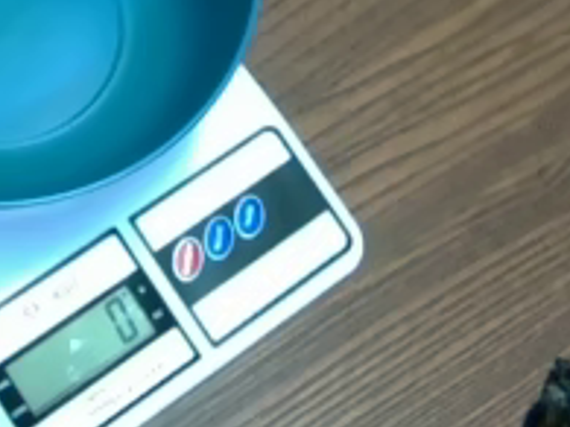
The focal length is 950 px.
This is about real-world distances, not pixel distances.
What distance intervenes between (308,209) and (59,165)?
98 mm

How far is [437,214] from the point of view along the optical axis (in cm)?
40.3

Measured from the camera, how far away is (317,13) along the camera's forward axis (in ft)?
1.348

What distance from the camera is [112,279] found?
34.2cm

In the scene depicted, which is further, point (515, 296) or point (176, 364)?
point (515, 296)

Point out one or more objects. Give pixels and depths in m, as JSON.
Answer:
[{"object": "white scale", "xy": [232, 255], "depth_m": 0.358}]

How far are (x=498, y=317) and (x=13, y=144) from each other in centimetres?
19.9

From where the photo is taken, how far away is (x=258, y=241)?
14.26 inches

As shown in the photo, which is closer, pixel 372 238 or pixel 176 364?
pixel 176 364

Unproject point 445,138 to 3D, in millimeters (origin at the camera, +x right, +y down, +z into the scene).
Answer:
(63, -32, 412)

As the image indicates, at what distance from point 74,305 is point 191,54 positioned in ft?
0.322

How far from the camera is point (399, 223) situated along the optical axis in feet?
1.305

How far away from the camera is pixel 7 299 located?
330 millimetres

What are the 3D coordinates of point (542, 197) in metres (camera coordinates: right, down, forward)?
(0.101, -0.008, 0.417)

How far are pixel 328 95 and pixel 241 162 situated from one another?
0.060m

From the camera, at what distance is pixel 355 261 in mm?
376

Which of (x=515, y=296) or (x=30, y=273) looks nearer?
(x=30, y=273)

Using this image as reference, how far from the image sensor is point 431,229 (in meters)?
0.401
